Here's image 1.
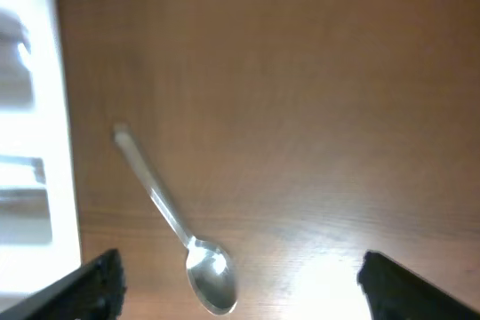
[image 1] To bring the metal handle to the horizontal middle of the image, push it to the right.
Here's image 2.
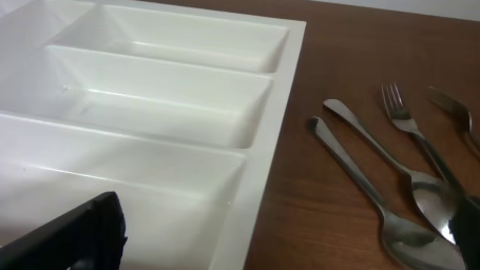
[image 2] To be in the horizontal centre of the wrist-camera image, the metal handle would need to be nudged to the left.
